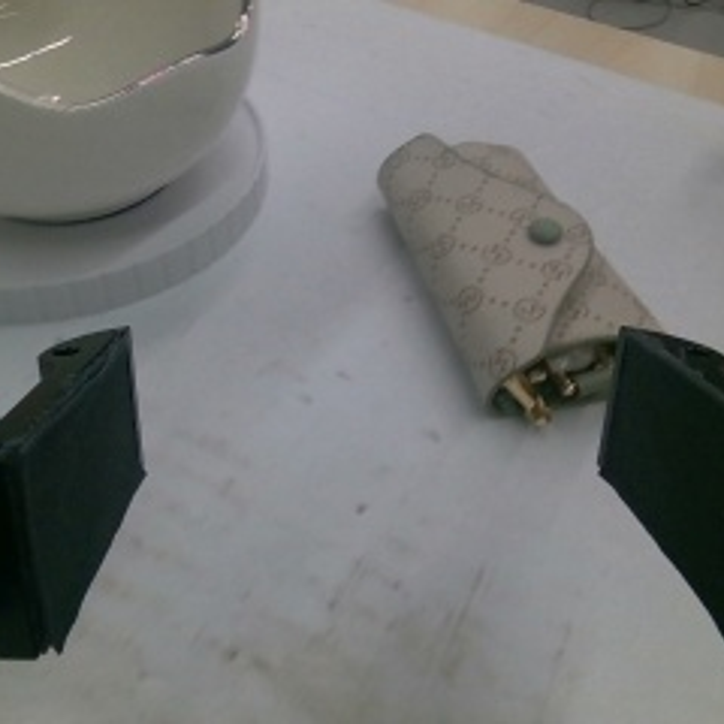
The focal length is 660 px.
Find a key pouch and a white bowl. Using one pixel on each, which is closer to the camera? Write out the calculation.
Key pouch: at (538, 303), depth ≈ 18.5 cm
White bowl: at (40, 107), depth ≈ 15.8 cm
Depths: 15.8 < 18.5
Closer to the camera: white bowl
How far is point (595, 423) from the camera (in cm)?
19.5
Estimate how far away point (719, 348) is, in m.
0.221
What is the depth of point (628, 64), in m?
0.383
